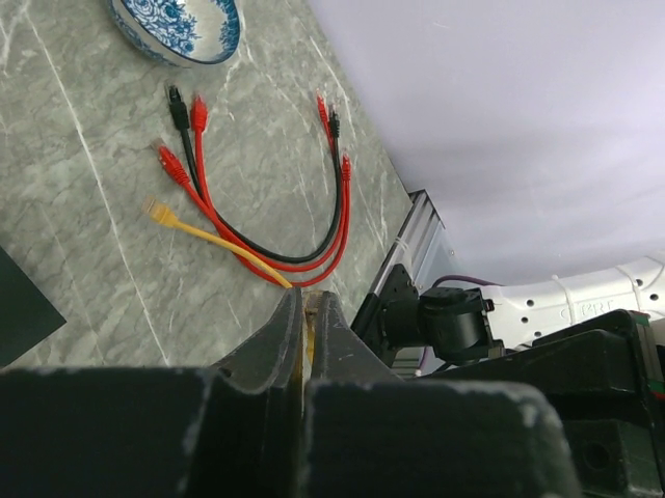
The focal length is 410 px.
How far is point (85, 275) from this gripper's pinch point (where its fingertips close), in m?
0.218

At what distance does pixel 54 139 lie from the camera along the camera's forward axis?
0.942 feet

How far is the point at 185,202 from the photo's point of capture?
0.360 metres

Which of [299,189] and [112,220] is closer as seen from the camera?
[112,220]

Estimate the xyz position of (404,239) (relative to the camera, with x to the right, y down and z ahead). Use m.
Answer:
(0.118, -0.020, 0.652)

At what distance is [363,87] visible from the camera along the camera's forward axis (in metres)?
0.667

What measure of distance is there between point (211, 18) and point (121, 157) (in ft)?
0.536

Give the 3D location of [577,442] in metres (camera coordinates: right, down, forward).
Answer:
(0.078, 0.061, 0.128)

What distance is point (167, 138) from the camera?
0.358 meters

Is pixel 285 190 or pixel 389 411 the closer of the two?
pixel 389 411

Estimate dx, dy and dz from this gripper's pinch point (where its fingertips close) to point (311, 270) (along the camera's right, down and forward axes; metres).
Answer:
(-0.017, 0.004, 0.323)

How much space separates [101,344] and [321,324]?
0.246 m

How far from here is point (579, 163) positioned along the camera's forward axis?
0.610 meters

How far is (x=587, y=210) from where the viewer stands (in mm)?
650

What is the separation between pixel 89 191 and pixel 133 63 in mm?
126

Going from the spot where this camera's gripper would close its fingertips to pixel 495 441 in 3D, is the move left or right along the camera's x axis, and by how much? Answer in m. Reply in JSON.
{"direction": "right", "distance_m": 0.018}

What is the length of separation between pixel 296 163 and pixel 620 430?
42.0cm

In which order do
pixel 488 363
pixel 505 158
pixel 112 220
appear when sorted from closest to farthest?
pixel 488 363
pixel 112 220
pixel 505 158

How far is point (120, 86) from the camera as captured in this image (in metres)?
0.333

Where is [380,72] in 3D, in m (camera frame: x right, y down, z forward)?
(0.079, -0.285, 0.642)

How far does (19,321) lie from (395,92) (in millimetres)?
588

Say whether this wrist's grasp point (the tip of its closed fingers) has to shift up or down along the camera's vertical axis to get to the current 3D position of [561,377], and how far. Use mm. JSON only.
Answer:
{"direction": "down", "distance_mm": 26}

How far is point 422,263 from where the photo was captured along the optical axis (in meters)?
0.683

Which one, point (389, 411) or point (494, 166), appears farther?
point (494, 166)

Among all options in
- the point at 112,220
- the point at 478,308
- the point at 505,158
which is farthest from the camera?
the point at 505,158

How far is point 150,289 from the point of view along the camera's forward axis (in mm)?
322

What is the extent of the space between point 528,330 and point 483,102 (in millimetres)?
357
